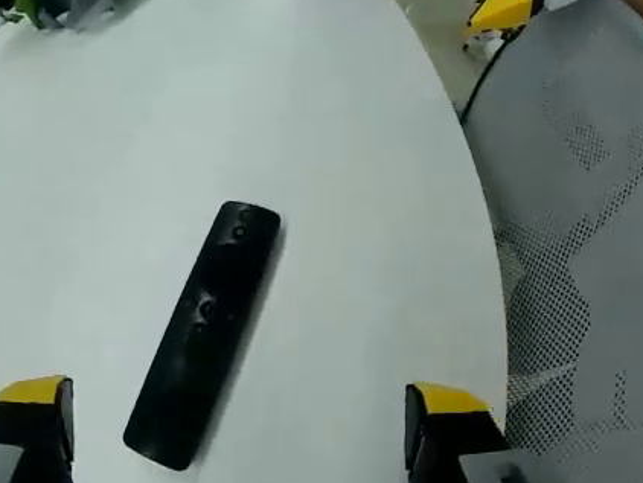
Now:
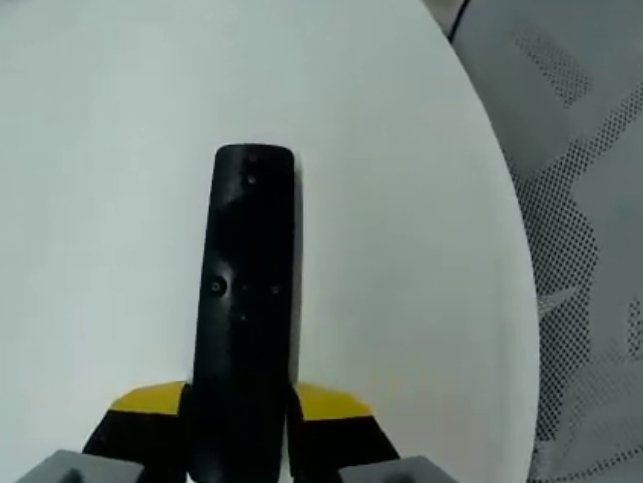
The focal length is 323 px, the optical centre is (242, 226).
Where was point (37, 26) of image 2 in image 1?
[97, 66]
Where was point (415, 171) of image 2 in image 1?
[397, 239]
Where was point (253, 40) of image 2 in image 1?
[278, 111]
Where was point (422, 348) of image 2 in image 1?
[378, 392]
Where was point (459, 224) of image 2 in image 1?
[432, 289]
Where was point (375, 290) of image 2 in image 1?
[342, 336]
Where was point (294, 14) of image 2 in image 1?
[318, 89]
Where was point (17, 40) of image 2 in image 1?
[78, 75]
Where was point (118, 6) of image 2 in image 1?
[169, 62]
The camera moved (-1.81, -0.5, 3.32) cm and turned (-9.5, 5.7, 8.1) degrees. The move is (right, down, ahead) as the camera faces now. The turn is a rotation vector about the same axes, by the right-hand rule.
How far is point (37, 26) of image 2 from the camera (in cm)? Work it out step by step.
Match in image 1: (97, 66)
Lens distortion: too large to triangulate
Depth by eye ≈ 22.7 cm
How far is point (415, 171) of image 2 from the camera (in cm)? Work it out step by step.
Match in image 1: (397, 239)
Lens distortion: too large to triangulate
Depth by eye ≈ 15.4 cm
